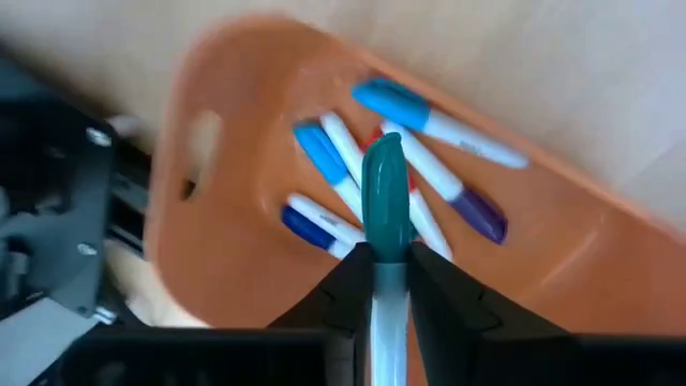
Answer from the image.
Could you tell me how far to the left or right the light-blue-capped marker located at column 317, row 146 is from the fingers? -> 2.6 cm left
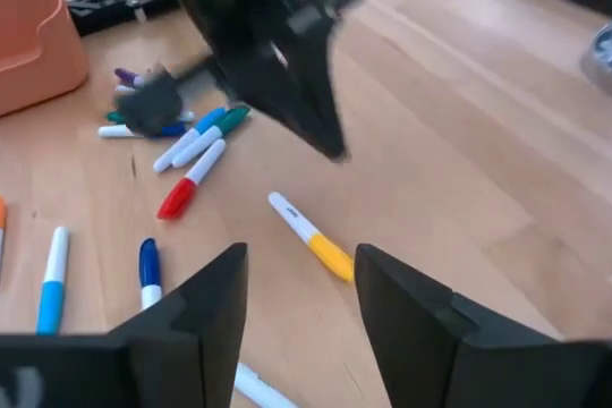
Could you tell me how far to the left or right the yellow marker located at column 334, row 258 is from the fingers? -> 3.1 cm right
